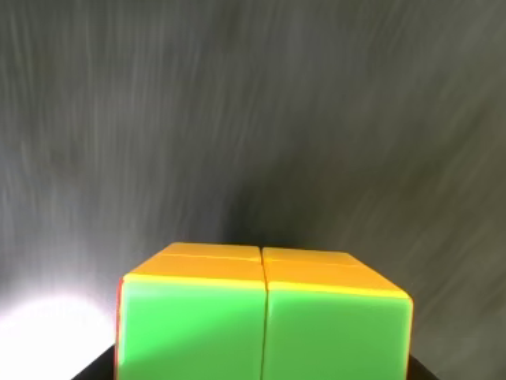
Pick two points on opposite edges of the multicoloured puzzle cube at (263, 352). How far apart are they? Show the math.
True size ≈ 4.8 cm
Edge pixels: (117, 349), (408, 355)
Apparent size = √((408 − 117)² + (355 − 349)²) = 291 px
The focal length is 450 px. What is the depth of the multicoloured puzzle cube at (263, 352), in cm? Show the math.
Distance = focal length × true size ÷ apparent size = 450 × 4.8 ÷ 291 = 7.4 cm
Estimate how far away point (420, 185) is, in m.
0.175
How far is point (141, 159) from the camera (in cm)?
16.5
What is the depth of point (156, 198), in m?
0.166
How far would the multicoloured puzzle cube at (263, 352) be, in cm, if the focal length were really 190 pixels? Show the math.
Distance = focal length × true size ÷ apparent size = 190 × 4.8 ÷ 291 = 3.1 cm
